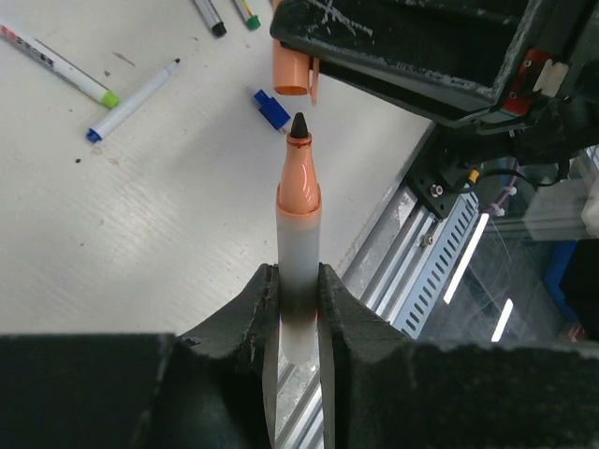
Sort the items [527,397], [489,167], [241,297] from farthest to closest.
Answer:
[489,167] > [241,297] > [527,397]

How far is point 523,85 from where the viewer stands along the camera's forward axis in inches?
4.52

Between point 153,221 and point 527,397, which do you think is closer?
point 527,397

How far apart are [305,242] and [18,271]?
19.6cm

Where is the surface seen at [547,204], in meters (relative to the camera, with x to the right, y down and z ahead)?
(0.433, -0.042, 0.634)

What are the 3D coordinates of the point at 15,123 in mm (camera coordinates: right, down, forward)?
(-170, -62, 217)

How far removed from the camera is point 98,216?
23.7cm

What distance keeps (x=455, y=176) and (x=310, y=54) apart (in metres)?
0.327

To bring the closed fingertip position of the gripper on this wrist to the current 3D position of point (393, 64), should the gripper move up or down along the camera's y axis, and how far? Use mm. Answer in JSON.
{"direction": "up", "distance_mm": 73}

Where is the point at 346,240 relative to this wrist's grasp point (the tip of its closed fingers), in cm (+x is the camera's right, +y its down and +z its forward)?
(4.3, -0.6, 18.8)

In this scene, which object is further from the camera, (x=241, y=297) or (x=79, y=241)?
(x=79, y=241)

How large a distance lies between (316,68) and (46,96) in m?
0.187

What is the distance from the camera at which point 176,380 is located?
0.130 ft

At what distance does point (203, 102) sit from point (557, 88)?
0.232m

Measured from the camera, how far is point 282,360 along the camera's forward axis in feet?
0.984

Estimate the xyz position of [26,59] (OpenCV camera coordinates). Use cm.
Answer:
(-16.7, -10.3, 22.2)

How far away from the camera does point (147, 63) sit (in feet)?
0.846

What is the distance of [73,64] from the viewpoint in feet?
0.770

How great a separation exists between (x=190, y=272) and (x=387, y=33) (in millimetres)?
204

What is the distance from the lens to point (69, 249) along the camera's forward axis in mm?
228

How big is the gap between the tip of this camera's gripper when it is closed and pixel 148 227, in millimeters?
148

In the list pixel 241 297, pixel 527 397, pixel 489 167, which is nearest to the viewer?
pixel 527 397

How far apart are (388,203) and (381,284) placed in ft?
0.268

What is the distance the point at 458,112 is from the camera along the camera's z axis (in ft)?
0.465

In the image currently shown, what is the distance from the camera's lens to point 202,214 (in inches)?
10.71

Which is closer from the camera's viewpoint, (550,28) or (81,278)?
(550,28)

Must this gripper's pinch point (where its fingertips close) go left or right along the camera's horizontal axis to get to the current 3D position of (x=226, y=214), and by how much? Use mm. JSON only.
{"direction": "left", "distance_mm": 56}
